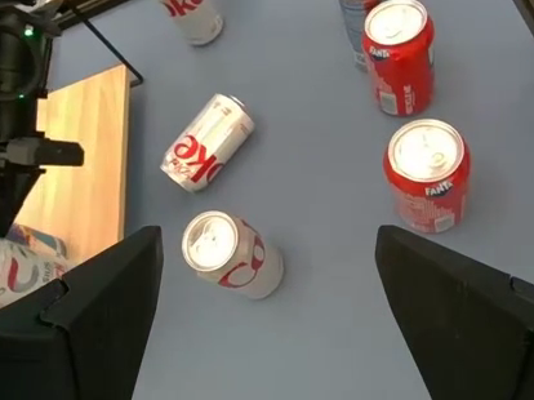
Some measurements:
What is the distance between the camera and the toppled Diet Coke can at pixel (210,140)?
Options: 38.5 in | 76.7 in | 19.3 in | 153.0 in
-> 19.3 in
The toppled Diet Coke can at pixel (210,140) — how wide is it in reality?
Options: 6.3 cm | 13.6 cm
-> 6.3 cm
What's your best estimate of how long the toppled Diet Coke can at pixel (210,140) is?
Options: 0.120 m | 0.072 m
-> 0.120 m
